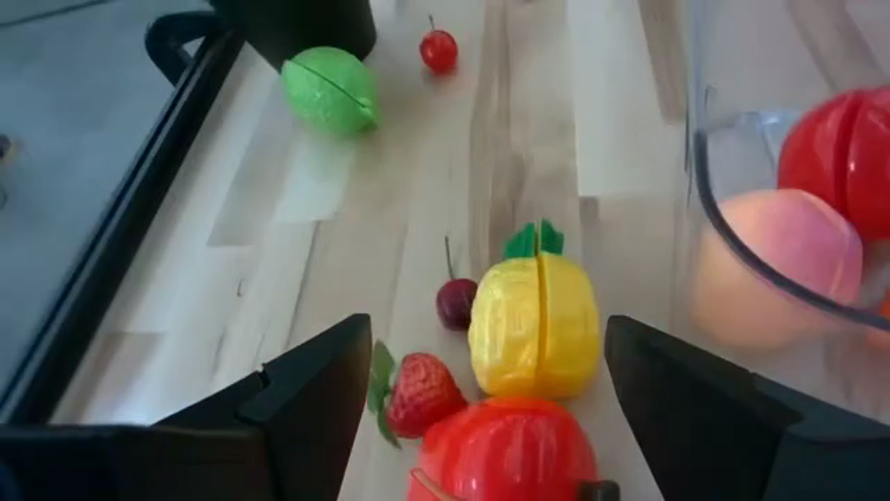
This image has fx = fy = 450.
Centering the tool tip on the red fruit at pixel (508,448) calls for a sideways translation of 0.7 centimeters right.
Relative to where the gripper currently aims, the strawberry at pixel (416,397) lies 2.2 centimeters left and 5.0 centimeters down.
The side-to-side move that centers the gripper on the dark cherry at pixel (456,302) is 0.7 centimeters left.
The up/down offset of the red fruit at pixel (508,448) from the tool axis, in the gripper's frame, is 4.0 centimeters down.
Lining my fingers up with the yellow fruit at pixel (536,327) takes a sideways move of 1.9 centimeters right.
